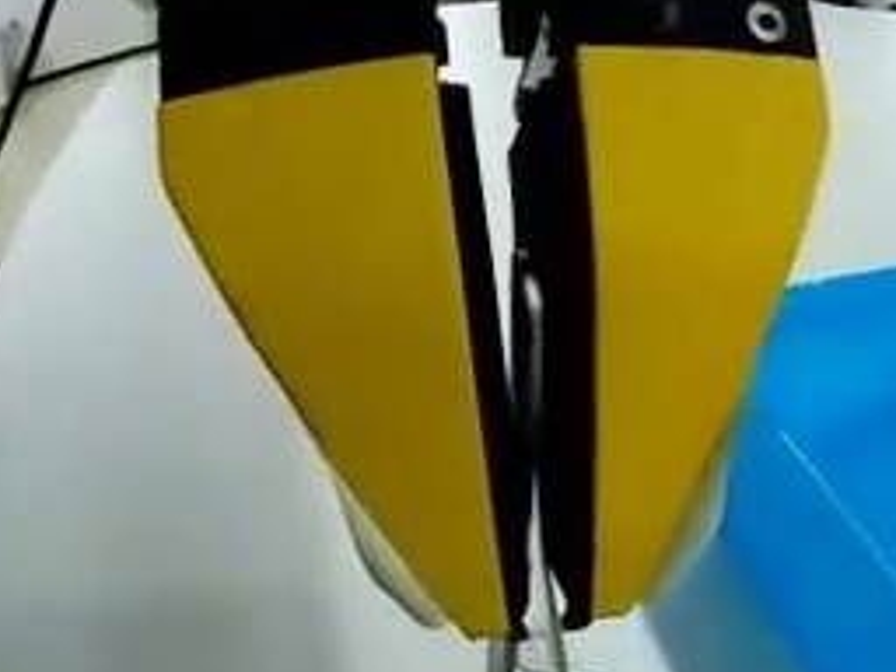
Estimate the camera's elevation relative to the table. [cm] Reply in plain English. It's 15.2 cm up.
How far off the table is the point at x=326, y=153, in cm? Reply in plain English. It's 13.2 cm up.
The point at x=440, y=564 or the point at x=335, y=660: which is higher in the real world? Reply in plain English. The point at x=440, y=564 is higher.
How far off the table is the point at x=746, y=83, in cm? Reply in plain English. It's 13.6 cm up.
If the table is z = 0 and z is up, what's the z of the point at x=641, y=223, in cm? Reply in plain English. Its height is 12.6 cm.
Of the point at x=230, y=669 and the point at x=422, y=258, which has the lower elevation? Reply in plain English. The point at x=230, y=669 is lower.
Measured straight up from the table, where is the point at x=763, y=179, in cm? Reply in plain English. Its height is 12.9 cm.
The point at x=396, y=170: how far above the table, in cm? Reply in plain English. It's 13.1 cm up.
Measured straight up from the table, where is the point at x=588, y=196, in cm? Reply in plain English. Its height is 12.8 cm.
